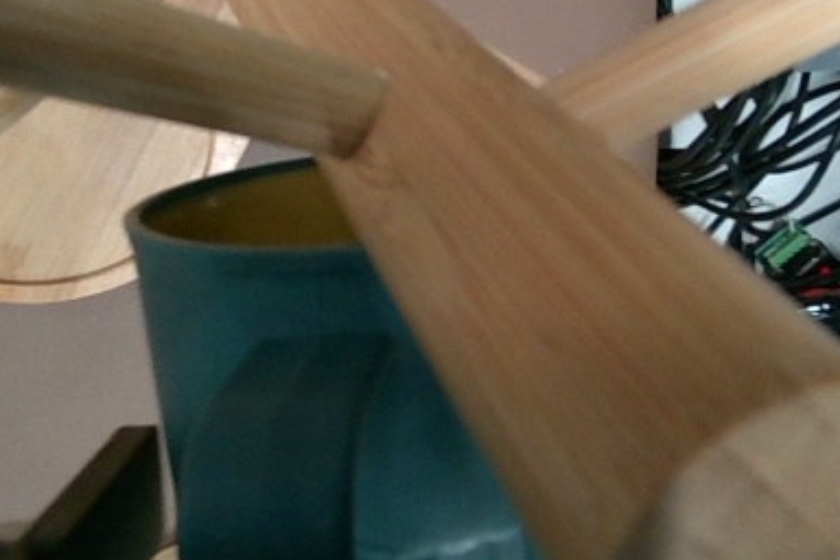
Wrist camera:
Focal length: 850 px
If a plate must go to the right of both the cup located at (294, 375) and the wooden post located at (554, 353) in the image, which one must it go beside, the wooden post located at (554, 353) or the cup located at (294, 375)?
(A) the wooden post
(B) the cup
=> A
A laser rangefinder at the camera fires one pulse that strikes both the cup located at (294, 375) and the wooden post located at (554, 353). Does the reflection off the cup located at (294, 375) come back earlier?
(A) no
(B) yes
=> A
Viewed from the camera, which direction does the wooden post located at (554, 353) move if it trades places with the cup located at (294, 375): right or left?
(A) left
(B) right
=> A
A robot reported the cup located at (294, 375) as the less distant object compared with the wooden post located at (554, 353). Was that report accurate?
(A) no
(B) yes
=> A
